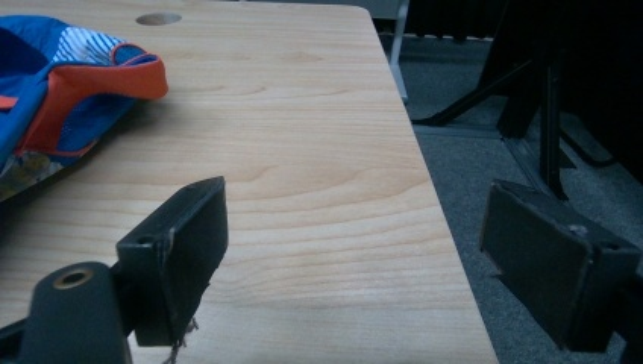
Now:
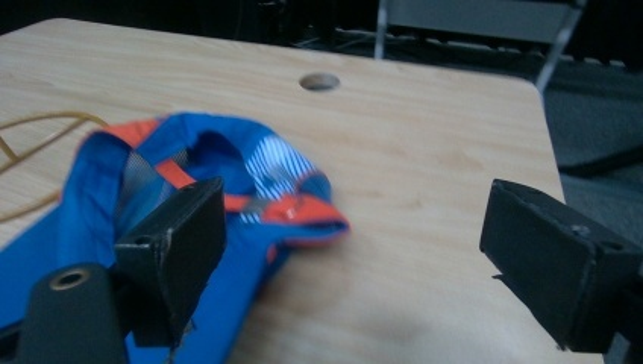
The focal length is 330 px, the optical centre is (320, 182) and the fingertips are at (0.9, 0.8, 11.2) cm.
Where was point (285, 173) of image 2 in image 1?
[95, 52]
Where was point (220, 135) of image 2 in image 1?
[10, 35]
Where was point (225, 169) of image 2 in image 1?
[29, 78]
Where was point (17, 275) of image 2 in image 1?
out of view
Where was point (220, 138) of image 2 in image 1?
[13, 40]
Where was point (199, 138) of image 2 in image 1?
out of view
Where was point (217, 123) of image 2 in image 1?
[4, 22]
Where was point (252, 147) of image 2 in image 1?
[55, 43]
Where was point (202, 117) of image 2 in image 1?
out of view
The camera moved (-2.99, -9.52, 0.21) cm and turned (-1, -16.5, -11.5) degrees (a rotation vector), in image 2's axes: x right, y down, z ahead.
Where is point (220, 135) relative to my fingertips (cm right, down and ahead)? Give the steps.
Match in image 1: (10, 35)
Lens distortion: small
Corrected for the turn = (10, 35) rotated by (1, 16.5, 11.5) degrees = (179, 14)
Shift in y = 14 - 135 = -121 px
Pixels from centre = 14 - 182 = -168 px
Depth = (focal length * move down - pixels from centre * move ahead) / shift = (330 * (-9.52) - (-168) * 0.21) / (-121) = (-3141.6 - (-35.28)) / (-121) = -3106.32 / (-121) = 25.7 cm
Right of the camera = (x - centre x) * depth / focal length = (220 - 320) * 25.7 / 330 = -7.8 cm
Down from the camera = (y - centre y) * depth / focal length = (135 - 182) * 25.7 / 330 = -3.7 cm
From the fingertips = (right, down, depth) - fingertips = (-7.8, -3.7, 25.7) - (0.9, 0.8, 11.2) = (-8.7, -4.5, 14.5) cm
If I closed now, would that point be between the fingertips? no
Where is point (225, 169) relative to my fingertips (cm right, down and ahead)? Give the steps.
Match in image 1: (29, 78)
Lens distortion: small
Corrected for the turn = (29, 78) rotated by (1, 16.5, 11.5) degrees = (186, 51)
Shift in y = 51 - 169 = -118 px
Pixels from centre = 51 - 182 = -131 px
Depth = (focal length * move down - pixels from centre * move ahead) / shift = (330 * (-9.52) - (-131) * 0.21) / (-118) = (-3141.6 - (-27.51)) / (-118) = -3114.09 / (-118) = 26.4 cm
Right of the camera = (x - centre x) * depth / focal length = (225 - 320) * 26.4 / 330 = -7.6 cm
Down from the camera = (y - centre y) * depth / focal length = (169 - 182) * 26.4 / 330 = -1.0 cm
From the fingertips = (right, down, depth) - fingertips = (-7.6, -1.0, 26.4) - (0.9, 0.8, 11.2) = (-8.5, -1.8, 15.2) cm
If I closed now, would that point be between the fingertips? no
